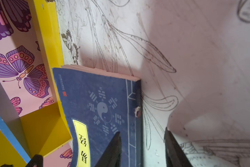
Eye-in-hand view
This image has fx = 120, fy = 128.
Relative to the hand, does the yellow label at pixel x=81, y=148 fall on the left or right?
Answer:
Left.
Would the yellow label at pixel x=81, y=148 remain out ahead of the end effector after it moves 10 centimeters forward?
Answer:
No.
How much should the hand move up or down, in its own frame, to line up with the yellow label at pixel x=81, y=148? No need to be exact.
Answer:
Down by 10 centimeters.
